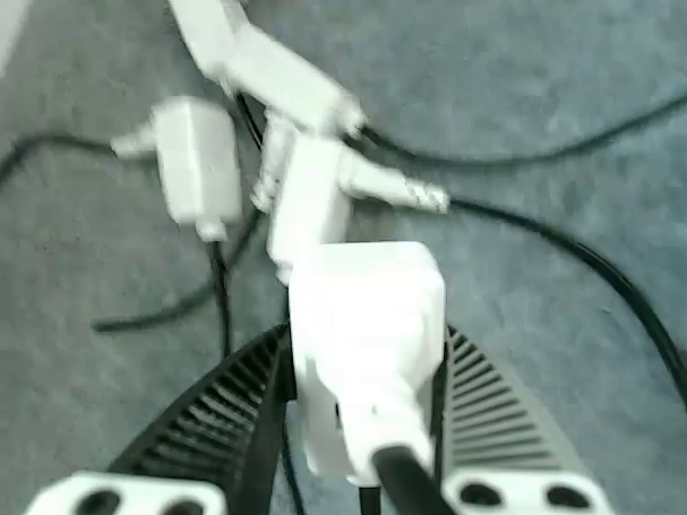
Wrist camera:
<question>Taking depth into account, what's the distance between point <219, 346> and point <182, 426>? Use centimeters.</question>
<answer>Approx. 15.7 centimeters.</answer>
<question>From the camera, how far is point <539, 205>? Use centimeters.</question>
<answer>Approx. 18.3 centimeters.</answer>
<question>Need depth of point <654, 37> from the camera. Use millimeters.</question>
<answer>Approx. 168 millimeters.</answer>
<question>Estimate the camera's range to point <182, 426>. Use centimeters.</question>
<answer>Approx. 8.9 centimeters.</answer>
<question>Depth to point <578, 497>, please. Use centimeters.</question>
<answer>Approx. 7.4 centimeters.</answer>
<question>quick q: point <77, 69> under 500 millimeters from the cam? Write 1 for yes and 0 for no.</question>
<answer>1</answer>
